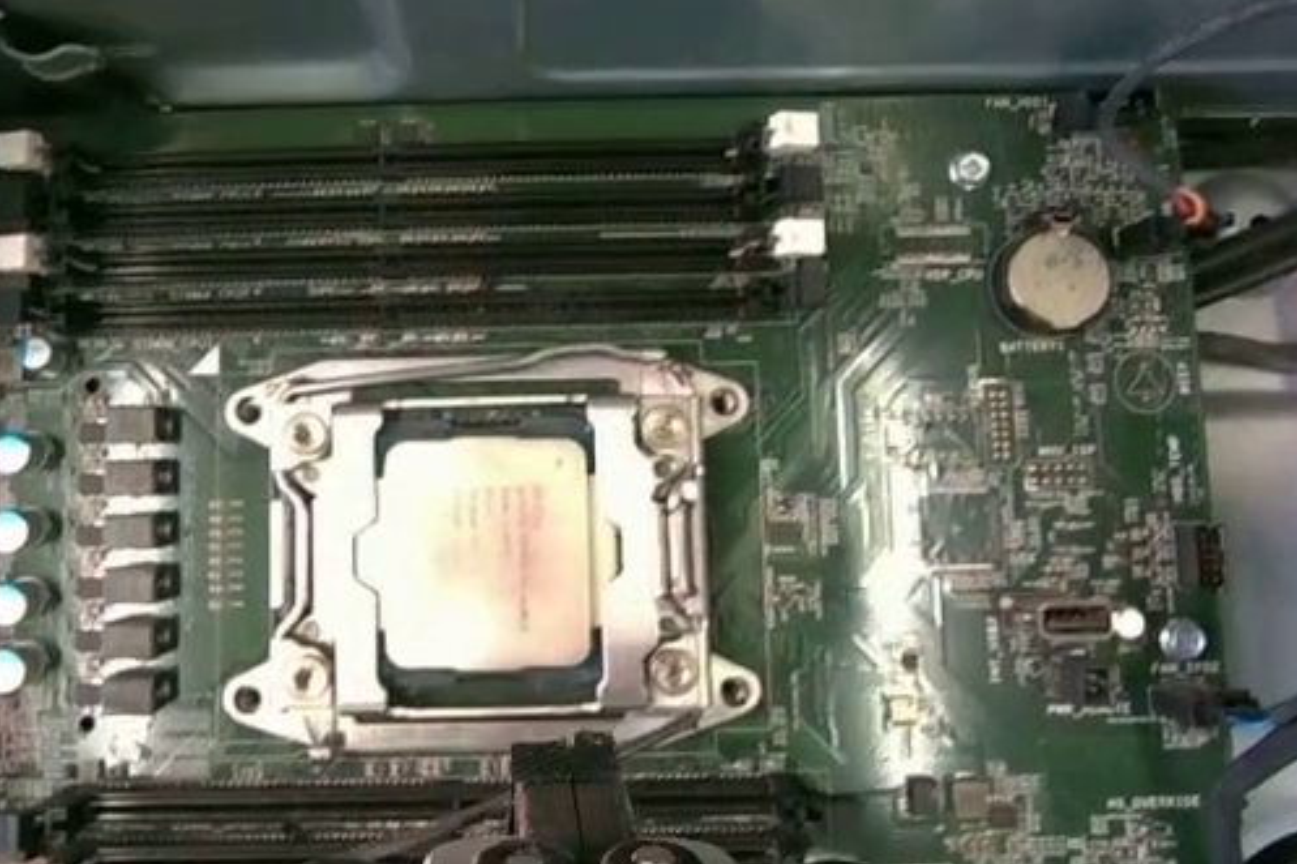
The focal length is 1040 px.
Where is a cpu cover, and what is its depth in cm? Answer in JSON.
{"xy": [658, 531], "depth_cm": 19.7}
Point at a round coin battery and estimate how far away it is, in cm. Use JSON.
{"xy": [1052, 280], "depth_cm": 20.1}
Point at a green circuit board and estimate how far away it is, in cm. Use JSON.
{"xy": [930, 450], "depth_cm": 20.4}
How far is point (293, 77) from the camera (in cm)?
20.9
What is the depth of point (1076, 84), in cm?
20.9
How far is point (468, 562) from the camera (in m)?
0.194
